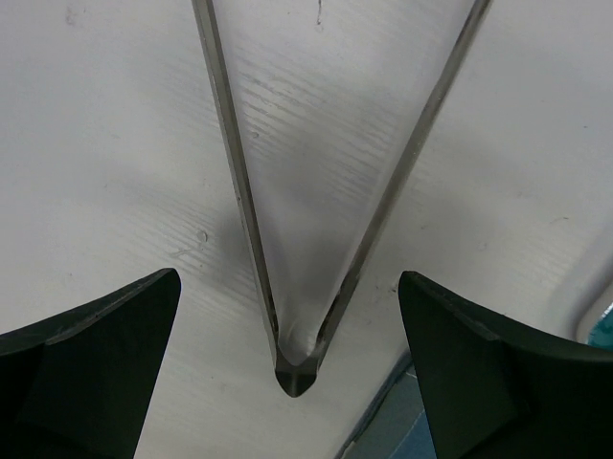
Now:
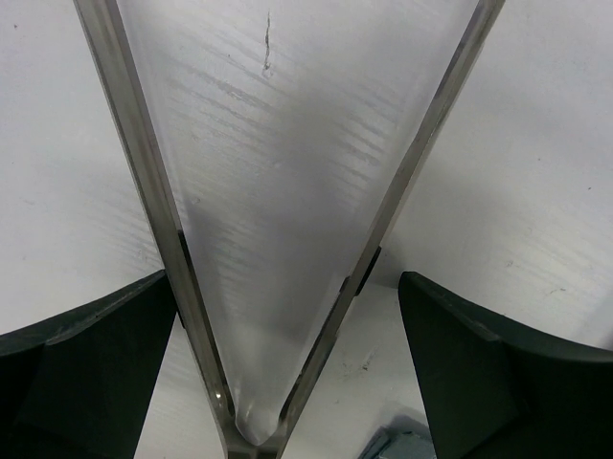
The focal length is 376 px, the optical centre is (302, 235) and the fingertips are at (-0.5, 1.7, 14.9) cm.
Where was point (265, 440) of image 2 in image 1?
[304, 360]
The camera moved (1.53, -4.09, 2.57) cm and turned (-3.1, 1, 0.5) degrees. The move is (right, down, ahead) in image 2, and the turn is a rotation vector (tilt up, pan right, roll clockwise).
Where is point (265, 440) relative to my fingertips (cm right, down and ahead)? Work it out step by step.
Same point in image 1: (304, 360)
Lens distortion: small
With the camera's turn undone = (304, 360) rotated by (3.1, -1, -0.5) degrees = (298, 338)
Parallax in y = 338 - 440 = -102 px
Pixels from centre = 338 - 235 = 103 px
Depth = (focal length * move down - pixels from centre * move ahead) / parallax = (376 * (-4.09) - 103 * 2.57) / (-102) = (-1537.84 - 264.71) / (-102) = -1802.55 / (-102) = 17.7 cm
Right of the camera = (x - centre x) * depth / focal length = (265 - 302) * 17.7 / 376 = -1.7 cm
Down from the camera = (y - centre y) * depth / focal length = (440 - 235) * 17.7 / 376 = 9.7 cm
Offset = (right, down, depth) - fingertips = (-1.7, 9.7, 17.7) - (-0.5, 1.7, 14.9) = (-1.2, 8.0, 2.8) cm
Would closing now pinch that exact spot? no
